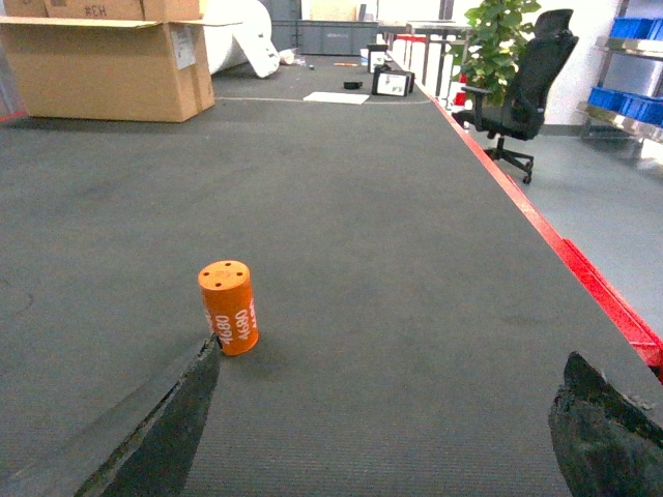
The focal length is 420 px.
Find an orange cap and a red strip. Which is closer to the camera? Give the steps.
Orange cap: at (230, 307), depth ≈ 36.3 cm
Red strip: at (580, 273), depth ≈ 53.5 cm
Comparison: 36.3 < 53.5
Answer: orange cap
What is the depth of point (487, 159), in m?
0.931
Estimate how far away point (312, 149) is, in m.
0.970
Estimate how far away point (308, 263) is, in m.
0.538
